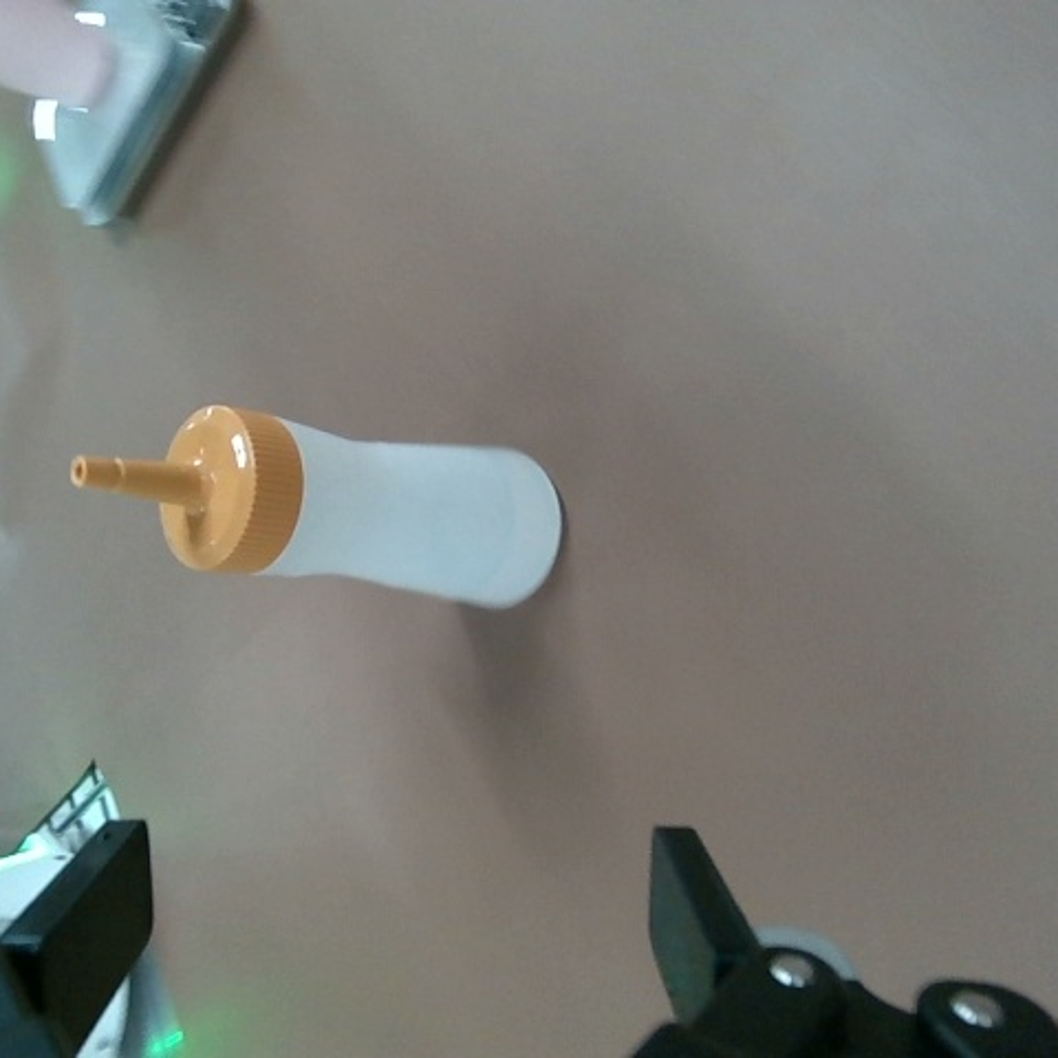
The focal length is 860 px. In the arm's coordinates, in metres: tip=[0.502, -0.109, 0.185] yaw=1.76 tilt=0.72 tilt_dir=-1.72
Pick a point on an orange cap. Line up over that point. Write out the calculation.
Orange cap: at (225, 486)
Spot straight below the gripper: (755, 734)
Error right in the image ≈ -0.101 m
Error up in the image ≈ 0.084 m
Image right, in the arm's axes = (cos(yaw), sin(yaw)) = (cos(1.76), sin(1.76)) = (-0.188, 0.982)
Image up, in the arm's axes = (-sin(yaw), cos(yaw)) = (-0.982, -0.188)
Move = error right · image right + error up · image up = -0.101 · (-0.188, 0.982) + 0.084 · (-0.982, -0.188) = (-0.064, -0.115) m
New position = tip + move = (0.502, -0.109) + (-0.064, -0.115) = (0.438, -0.224) m
Distance to move = √((-0.064)² + (-0.115)²) = 0.132 m
Lined up already (within 0.02 m)? 0.132 ≥ 0.02, so no
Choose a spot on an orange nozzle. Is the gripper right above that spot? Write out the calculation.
Orange nozzle: at (153, 479)
Spot straight below the gripper: (755, 734)
Error right in the image ≈ -0.119 m
Error up in the image ≈ 0.087 m
Image right, in the arm's axes = (cos(yaw), sin(yaw)) = (cos(1.76), sin(1.76)) = (-0.188, 0.982)
Image up, in the arm's axes = (-sin(yaw), cos(yaw)) = (-0.982, -0.188)
Move = error right · image right + error up · image up = -0.119 · (-0.188, 0.982) + 0.087 · (-0.982, -0.188) = (-0.063, -0.133) m
New position = tip + move = (0.502, -0.109) + (-0.063, -0.133) = (0.439, -0.242) m
Distance to move = √((-0.063)² + (-0.133)²) = 0.147 m
Lined up (within 0.02 m)? 0.147 ≥ 0.02, so no
